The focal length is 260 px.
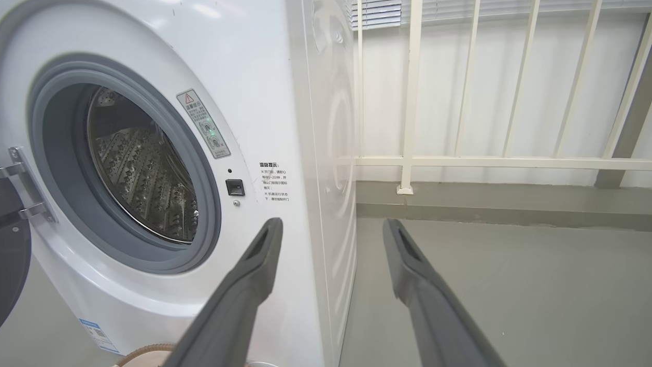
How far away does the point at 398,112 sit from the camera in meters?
1.192

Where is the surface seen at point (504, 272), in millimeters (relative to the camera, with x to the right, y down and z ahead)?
(560, 281, 767)

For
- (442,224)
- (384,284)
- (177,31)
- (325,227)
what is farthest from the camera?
(442,224)

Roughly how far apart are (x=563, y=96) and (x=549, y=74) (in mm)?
105

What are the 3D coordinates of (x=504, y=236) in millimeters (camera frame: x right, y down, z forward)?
(685, 202, 950)

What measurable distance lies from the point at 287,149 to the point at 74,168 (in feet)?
1.416

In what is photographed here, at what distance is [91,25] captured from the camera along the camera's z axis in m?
0.277

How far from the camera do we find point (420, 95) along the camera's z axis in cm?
115.6

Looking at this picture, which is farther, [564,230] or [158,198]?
[564,230]

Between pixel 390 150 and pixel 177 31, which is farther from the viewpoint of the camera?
pixel 390 150

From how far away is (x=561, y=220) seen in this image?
3.158ft

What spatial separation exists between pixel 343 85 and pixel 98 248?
0.523 meters

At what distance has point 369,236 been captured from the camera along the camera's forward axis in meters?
1.005

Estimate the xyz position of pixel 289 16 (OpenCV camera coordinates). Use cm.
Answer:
(-3.1, -14.4, 23.0)

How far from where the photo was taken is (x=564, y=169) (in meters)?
1.112

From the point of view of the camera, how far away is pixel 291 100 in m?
0.248

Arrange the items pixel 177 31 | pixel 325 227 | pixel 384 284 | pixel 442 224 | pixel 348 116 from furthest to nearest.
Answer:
pixel 442 224 > pixel 384 284 > pixel 348 116 > pixel 325 227 > pixel 177 31

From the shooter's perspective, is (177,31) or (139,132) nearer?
(177,31)

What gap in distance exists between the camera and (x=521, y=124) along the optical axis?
1072mm

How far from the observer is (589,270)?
2.415 feet

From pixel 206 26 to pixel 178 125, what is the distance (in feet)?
0.384

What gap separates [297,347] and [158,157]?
0.626m

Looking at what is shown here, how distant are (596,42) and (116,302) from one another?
5.430 feet
